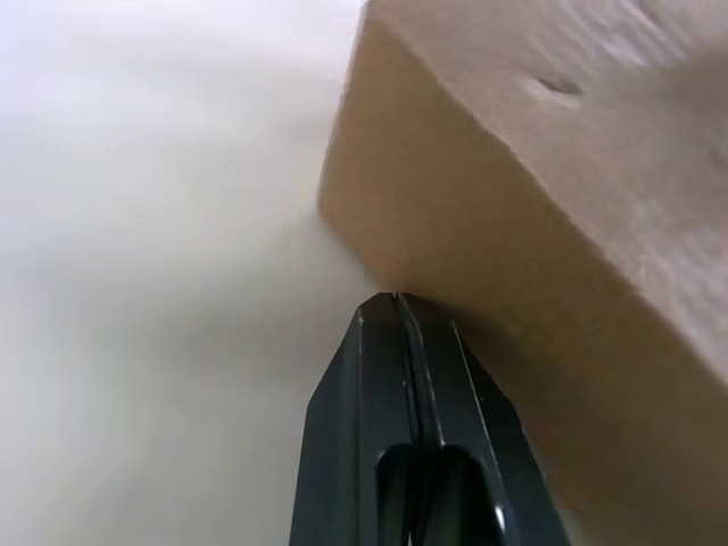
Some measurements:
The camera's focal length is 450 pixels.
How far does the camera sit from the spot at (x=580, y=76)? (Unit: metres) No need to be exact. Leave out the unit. 0.07
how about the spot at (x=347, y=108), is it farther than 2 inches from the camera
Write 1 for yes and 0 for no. 1
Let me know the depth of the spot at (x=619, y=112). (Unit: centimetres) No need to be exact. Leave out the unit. 7
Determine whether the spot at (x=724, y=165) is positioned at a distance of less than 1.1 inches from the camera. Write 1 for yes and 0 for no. 0
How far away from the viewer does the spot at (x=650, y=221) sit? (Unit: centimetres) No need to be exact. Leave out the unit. 6
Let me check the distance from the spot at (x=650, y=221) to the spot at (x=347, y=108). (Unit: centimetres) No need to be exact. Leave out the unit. 5
